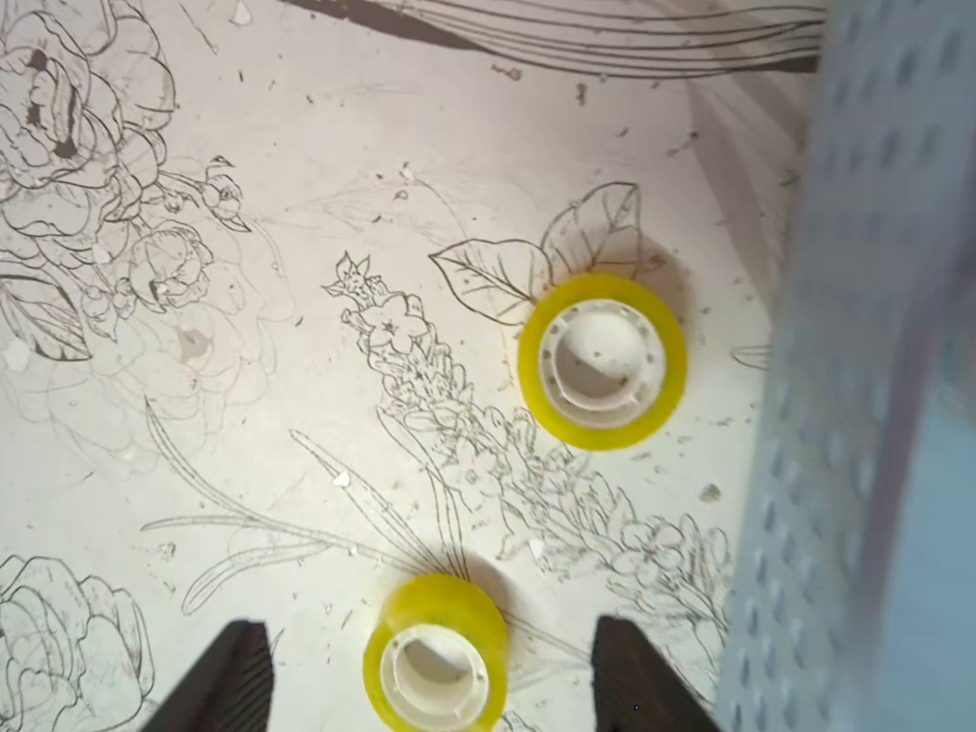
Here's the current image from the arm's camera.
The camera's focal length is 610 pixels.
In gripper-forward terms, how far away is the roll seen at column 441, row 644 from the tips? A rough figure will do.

8cm

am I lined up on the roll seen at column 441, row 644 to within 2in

nope

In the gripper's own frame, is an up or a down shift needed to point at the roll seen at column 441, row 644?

down

